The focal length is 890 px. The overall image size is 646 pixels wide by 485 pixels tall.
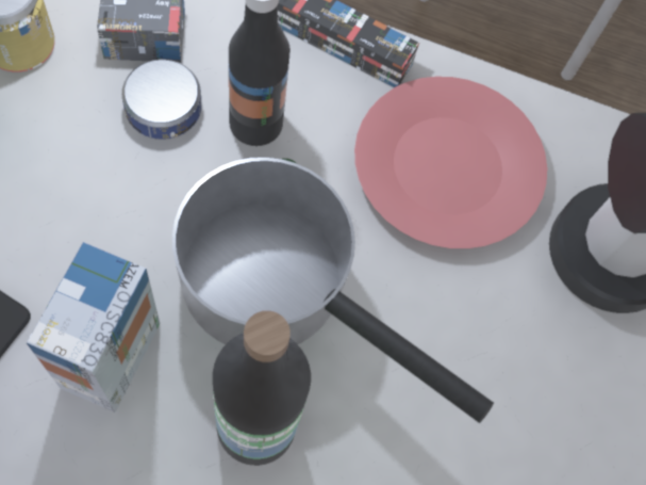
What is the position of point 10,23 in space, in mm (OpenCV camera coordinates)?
(-323, -225, 900)

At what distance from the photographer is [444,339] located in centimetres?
90.1

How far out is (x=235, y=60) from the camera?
2.751 ft

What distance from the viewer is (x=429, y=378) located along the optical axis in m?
0.768

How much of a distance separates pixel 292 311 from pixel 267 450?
169 millimetres

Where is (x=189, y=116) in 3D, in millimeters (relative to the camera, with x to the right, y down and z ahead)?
(-142, -134, 940)

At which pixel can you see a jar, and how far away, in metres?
(9, 16), 0.888 metres

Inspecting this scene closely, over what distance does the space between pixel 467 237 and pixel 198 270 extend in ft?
0.922

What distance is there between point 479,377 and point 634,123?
28.6 cm

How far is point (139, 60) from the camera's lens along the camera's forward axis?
39.11 inches

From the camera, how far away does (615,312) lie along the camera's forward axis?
925mm

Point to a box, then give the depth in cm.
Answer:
(344, 32), 98.2 cm

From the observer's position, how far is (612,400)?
35.16 inches

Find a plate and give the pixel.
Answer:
(450, 162)

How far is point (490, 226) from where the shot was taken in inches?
37.03

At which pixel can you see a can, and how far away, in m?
[162, 99], 0.939 m

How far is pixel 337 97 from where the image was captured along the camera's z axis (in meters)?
1.000
